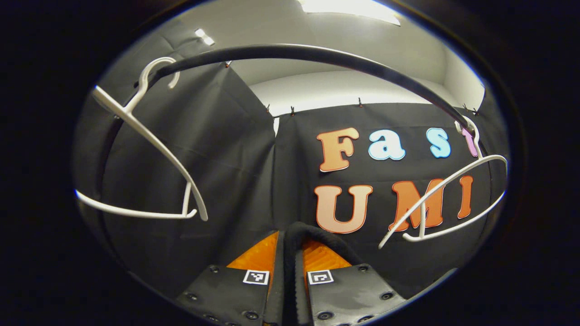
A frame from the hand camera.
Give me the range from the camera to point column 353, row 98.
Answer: approximately 102.1 centimeters
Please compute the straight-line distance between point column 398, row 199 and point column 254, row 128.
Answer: approximately 95.4 centimeters
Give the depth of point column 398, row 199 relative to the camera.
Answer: approximately 54.8 centimeters
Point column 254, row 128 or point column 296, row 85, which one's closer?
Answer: point column 254, row 128
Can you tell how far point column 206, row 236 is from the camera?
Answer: approximately 45.8 centimeters
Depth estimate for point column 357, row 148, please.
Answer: approximately 79.1 centimeters
